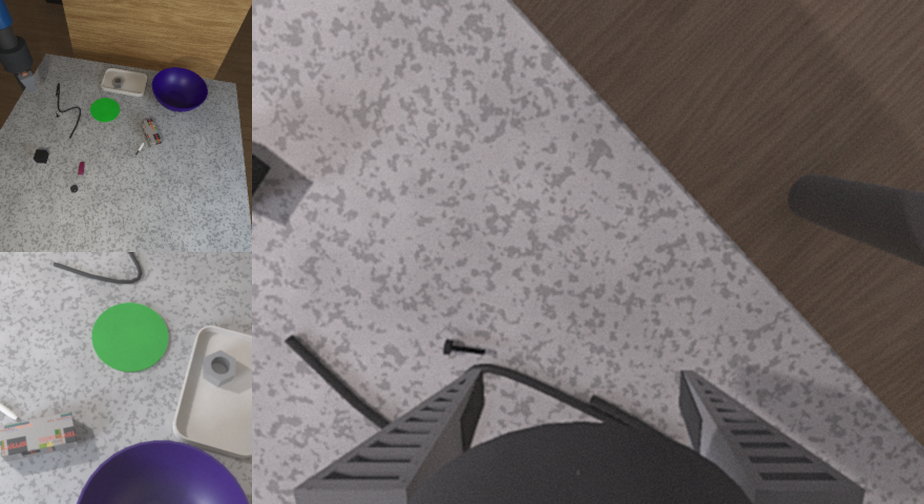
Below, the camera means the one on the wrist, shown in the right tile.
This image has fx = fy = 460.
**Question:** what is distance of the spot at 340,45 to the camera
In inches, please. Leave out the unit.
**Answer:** 9.6

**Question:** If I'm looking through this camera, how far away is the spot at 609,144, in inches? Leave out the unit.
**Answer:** 10.0

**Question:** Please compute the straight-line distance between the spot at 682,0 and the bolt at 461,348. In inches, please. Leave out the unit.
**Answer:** 31.3

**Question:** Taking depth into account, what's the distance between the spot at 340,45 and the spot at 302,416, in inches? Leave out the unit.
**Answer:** 9.0

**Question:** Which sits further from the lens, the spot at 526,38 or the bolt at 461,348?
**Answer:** bolt at 461,348

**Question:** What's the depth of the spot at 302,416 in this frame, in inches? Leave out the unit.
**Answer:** 11.8

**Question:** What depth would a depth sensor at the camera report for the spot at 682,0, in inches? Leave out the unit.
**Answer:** 32.9

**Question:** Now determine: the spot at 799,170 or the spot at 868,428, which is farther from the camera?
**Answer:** spot at 799,170

